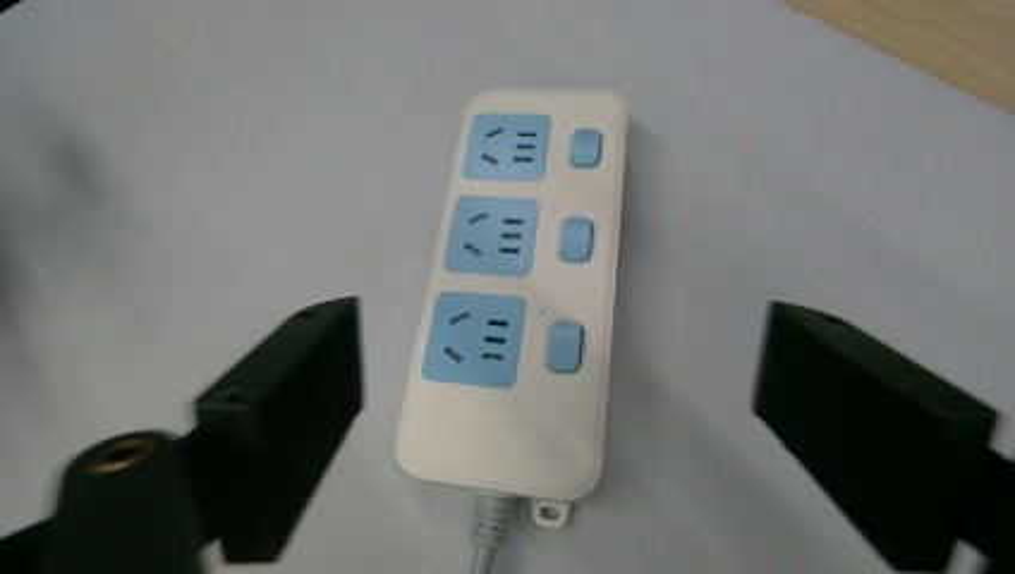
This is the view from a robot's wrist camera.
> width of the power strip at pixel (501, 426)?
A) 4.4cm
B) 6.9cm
B) 6.9cm
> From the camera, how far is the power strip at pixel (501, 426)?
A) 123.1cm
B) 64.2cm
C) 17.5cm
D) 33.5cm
C) 17.5cm
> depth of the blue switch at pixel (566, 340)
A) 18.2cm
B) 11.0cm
A) 18.2cm
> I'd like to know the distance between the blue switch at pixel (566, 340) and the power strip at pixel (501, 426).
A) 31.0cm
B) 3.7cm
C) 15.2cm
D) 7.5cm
B) 3.7cm
